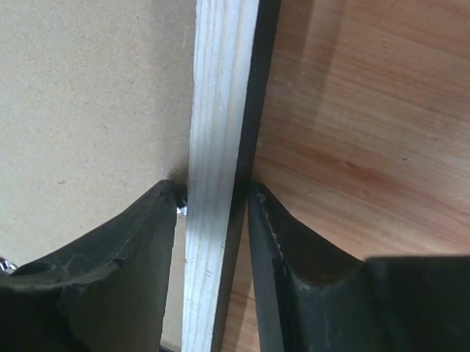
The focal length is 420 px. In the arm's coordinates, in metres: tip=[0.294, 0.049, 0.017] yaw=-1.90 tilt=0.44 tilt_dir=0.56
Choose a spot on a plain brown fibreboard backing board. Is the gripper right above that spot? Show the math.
Plain brown fibreboard backing board: pixel (8, 21)
Where the gripper would land: (212, 191)
Offset right in the picture ~ -0.078 m
Offset up in the picture ~ 0.053 m
Picture right, in the arm's axes = (cos(yaw), sin(yaw)) = (cos(-1.90), sin(-1.90)) = (-0.323, -0.946)
Picture up, in the arm's axes = (-sin(yaw), cos(yaw)) = (0.946, -0.323)
Move = offset right * picture right + offset up * picture up = -0.078 * (-0.323, -0.946) + 0.053 * (0.946, -0.323) = (0.075, 0.057) m
Goal = tip + move = (0.294, 0.049) + (0.075, 0.057) = (0.369, 0.106) m
Length of the move = sqrt(0.075**2 + 0.057**2) = 0.094 m
Lined up (within 0.02 m)? 0.094 >= 0.02, so no
